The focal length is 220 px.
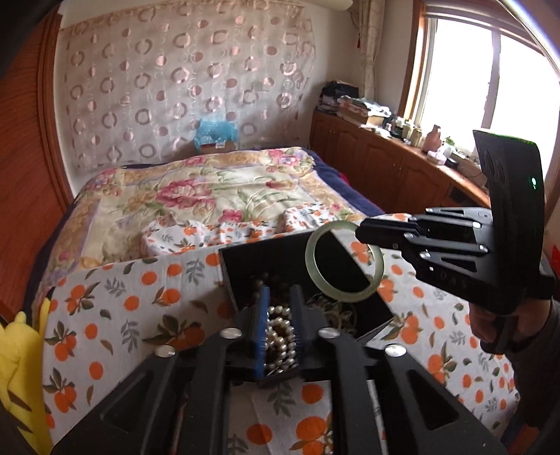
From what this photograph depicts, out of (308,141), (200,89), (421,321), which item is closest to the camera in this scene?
(421,321)

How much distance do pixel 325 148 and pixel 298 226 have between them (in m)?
1.531

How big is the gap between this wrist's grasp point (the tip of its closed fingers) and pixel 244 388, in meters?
0.107

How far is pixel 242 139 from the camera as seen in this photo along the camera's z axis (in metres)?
1.841

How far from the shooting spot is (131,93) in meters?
1.122

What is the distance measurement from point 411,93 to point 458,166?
30.80 inches

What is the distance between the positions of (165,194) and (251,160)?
0.540m

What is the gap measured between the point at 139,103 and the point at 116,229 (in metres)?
1.300

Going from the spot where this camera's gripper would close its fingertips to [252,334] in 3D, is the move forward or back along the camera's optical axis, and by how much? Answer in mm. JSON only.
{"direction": "back", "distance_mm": 52}

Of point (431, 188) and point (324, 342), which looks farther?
point (431, 188)

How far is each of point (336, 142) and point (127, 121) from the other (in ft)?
6.080

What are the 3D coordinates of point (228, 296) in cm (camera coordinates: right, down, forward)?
(-5.7, 6.5, 22.8)

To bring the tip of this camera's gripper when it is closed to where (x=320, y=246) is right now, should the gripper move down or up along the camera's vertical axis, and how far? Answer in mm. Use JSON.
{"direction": "up", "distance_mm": 25}

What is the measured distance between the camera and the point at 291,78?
157.9cm

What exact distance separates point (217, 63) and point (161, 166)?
105.5cm

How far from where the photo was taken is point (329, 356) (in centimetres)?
6.7

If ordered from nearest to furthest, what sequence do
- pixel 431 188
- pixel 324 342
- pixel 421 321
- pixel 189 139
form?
pixel 324 342 → pixel 421 321 → pixel 431 188 → pixel 189 139

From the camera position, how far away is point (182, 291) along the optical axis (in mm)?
224

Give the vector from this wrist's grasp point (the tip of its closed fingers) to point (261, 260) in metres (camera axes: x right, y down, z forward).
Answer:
(-0.019, -0.011, 0.095)

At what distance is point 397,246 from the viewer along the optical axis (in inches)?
5.88

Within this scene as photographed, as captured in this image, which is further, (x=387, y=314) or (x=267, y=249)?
(x=267, y=249)

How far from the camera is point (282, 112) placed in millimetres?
1788

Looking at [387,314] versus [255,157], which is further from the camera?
[255,157]

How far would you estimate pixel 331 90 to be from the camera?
5.487 ft

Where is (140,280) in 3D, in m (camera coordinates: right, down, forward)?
(-0.172, 0.052, 0.223)

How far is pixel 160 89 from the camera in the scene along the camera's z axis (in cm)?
122.9

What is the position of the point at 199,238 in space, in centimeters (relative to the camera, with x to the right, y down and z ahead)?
(-24.8, 0.0, 63.7)
